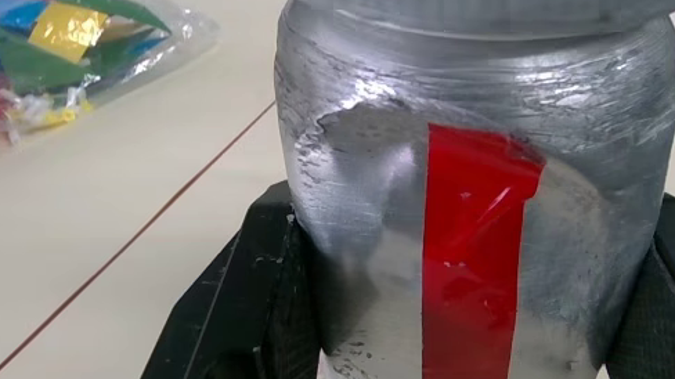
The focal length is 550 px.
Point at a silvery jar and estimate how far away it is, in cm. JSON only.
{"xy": [483, 226], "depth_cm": 5.9}
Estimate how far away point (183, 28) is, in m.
0.436
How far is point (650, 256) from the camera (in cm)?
6.9
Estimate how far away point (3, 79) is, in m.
0.329
